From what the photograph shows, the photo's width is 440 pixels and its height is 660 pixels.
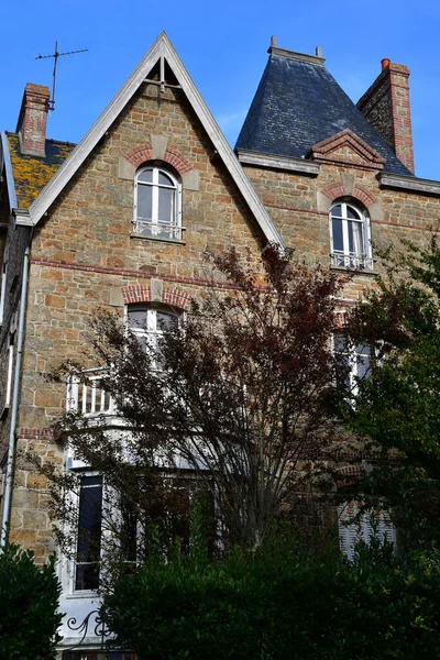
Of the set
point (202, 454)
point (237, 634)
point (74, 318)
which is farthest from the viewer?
point (74, 318)

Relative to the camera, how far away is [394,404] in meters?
11.7

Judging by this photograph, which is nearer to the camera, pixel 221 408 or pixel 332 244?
pixel 221 408

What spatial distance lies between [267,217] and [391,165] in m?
4.50

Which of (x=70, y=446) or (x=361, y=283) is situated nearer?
(x=70, y=446)

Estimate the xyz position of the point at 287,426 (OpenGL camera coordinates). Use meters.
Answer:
(0.91, -1.30, -11.49)

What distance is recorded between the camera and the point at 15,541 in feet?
43.1

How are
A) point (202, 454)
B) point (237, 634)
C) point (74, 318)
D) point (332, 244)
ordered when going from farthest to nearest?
point (332, 244) > point (74, 318) > point (202, 454) > point (237, 634)

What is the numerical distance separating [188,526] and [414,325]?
4556 millimetres

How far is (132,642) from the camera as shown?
732cm

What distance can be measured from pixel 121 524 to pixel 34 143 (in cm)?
880

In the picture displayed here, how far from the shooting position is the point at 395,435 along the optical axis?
11.0 metres

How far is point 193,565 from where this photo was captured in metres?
7.71

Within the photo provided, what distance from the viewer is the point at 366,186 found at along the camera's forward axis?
18.1 metres

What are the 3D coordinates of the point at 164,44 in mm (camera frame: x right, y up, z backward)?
(-1084, 5568, -16578)

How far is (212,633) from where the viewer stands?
7.11m

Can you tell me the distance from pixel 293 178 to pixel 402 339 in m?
5.90

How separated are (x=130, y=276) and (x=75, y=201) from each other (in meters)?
1.72

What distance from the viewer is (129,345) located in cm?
1202

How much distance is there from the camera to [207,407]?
11422 mm

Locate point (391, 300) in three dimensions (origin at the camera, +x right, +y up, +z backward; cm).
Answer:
(264, 45, -1309)

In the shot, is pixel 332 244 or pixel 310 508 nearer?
pixel 310 508

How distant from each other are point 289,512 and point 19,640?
6.13m
